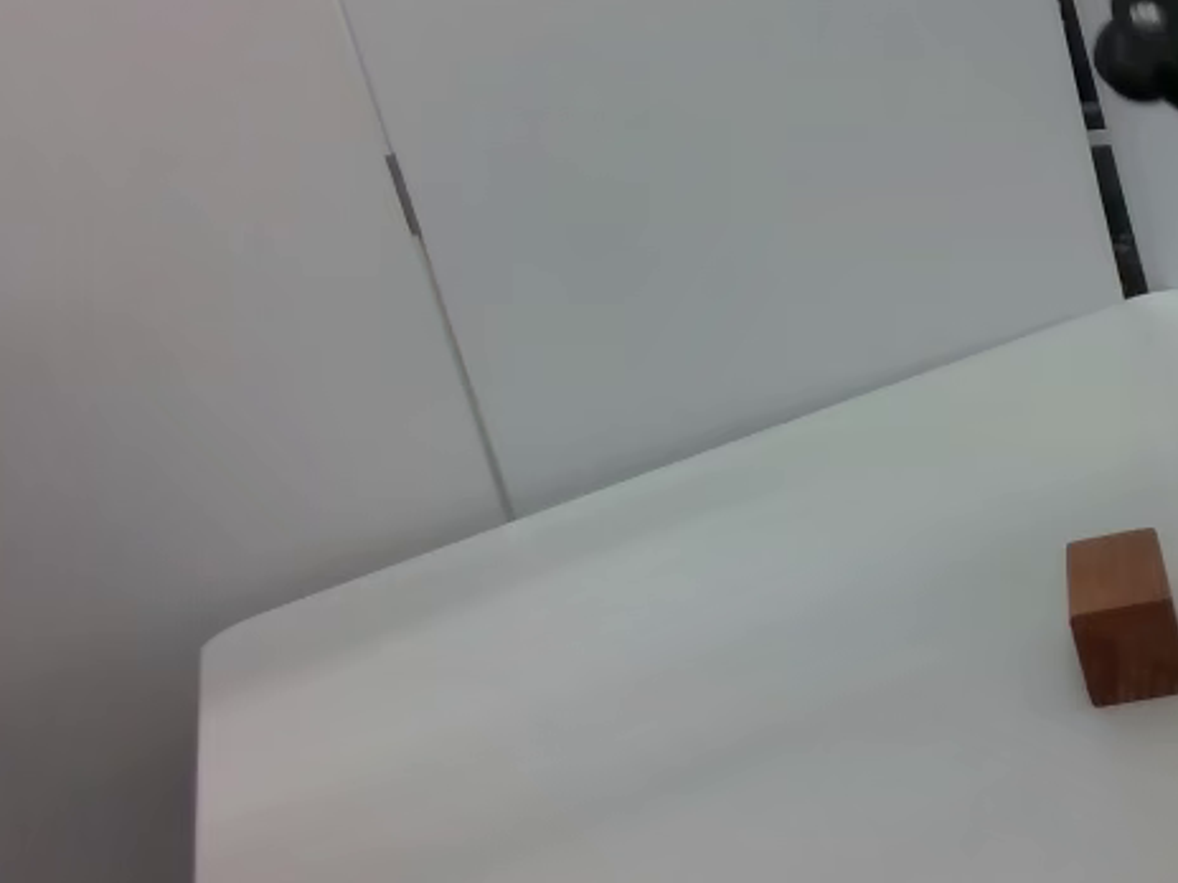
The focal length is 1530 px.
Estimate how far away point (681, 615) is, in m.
0.629
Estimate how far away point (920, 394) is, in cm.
89.2
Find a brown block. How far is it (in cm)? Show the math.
Location: (1123, 612)
Opposite edges: (1072, 630), (1173, 607)
Span in the image = √((1173 - 1072)² + (630 - 607)²) = 104 px
Real span ≈ 2.9 cm
Depth = focal length · real span / span in the image = 1530 · 2.9 / 104 = 42.7 cm
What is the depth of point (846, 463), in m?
0.787
